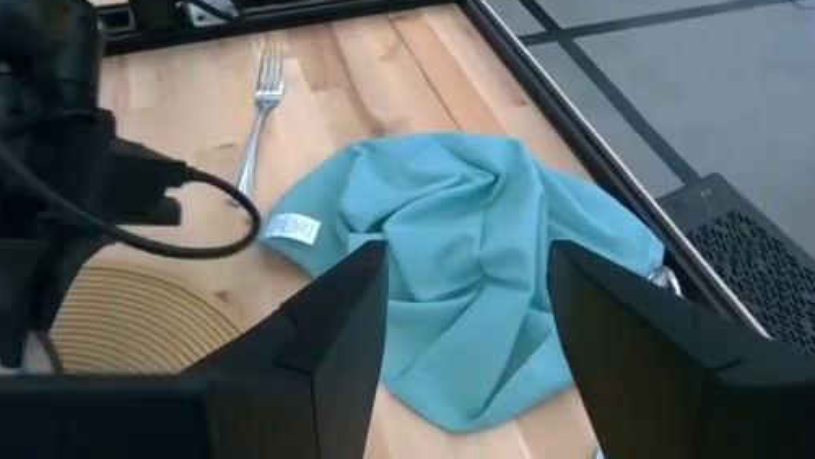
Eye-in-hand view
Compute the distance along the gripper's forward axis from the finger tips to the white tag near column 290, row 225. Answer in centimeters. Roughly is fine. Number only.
28
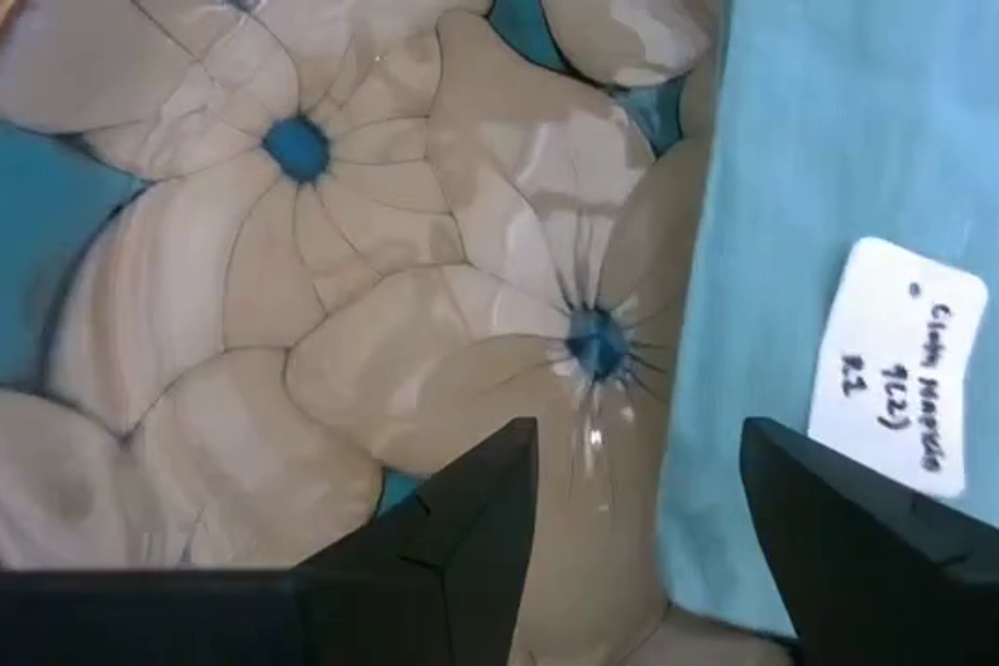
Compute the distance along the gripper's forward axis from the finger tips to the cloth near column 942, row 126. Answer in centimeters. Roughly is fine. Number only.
6
